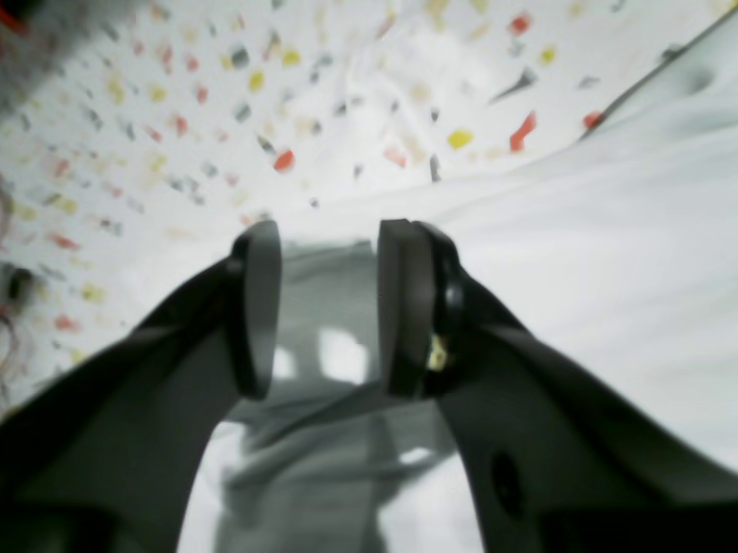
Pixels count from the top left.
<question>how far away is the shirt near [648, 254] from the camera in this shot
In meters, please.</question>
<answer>Around 0.177 m.</answer>
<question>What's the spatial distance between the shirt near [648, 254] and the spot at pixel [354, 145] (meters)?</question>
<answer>Around 0.143 m.</answer>
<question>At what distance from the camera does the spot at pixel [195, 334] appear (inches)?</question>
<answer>Around 3.0 in.</answer>
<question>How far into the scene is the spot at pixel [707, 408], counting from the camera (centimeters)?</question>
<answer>Around 16.3 cm.</answer>
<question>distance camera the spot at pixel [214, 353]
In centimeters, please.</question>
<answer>Around 8.3 cm.</answer>
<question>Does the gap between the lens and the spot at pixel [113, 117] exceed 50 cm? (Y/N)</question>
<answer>N.</answer>
